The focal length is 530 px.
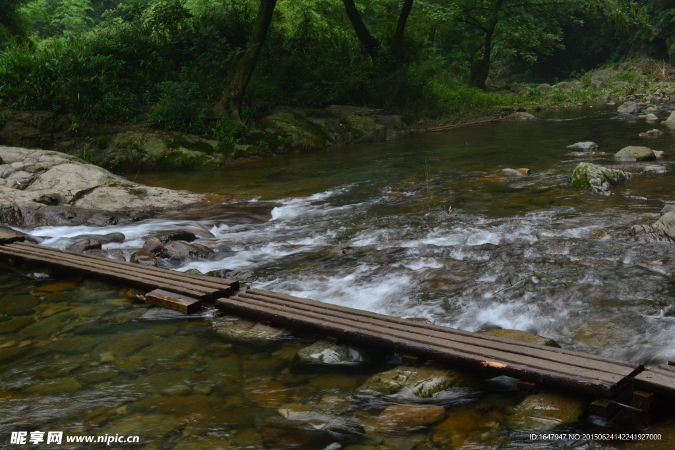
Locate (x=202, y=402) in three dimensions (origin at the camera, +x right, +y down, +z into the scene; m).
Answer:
(-0.74, 0.97, 2.91)

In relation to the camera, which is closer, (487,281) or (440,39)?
(487,281)

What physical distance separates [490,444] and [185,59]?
16.2 m

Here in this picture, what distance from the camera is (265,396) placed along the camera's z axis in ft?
9.75

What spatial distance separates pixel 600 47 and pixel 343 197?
117 ft

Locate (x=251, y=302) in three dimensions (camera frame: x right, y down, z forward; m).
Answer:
(-0.67, 0.60, 4.13)

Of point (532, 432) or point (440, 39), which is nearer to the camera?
point (532, 432)

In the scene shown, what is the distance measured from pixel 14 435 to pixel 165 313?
172cm

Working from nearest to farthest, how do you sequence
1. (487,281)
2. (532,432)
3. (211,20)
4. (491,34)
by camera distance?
(532,432) → (487,281) → (211,20) → (491,34)

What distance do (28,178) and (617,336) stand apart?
868cm

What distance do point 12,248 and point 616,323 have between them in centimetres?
600

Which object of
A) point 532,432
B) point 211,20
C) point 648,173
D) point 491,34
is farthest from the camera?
point 491,34

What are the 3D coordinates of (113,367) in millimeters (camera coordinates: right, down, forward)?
(-1405, 894, 3328)

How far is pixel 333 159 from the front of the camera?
43.8 feet

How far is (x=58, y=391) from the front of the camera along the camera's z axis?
3.03 m

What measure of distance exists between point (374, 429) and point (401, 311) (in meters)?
1.68

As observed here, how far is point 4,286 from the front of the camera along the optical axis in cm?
507

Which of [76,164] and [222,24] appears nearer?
[76,164]

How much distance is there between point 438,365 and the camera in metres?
3.15

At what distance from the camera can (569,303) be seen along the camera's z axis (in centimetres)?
405

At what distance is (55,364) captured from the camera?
3.38 metres

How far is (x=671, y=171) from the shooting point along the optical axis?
830 cm

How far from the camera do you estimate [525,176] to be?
8.97 metres
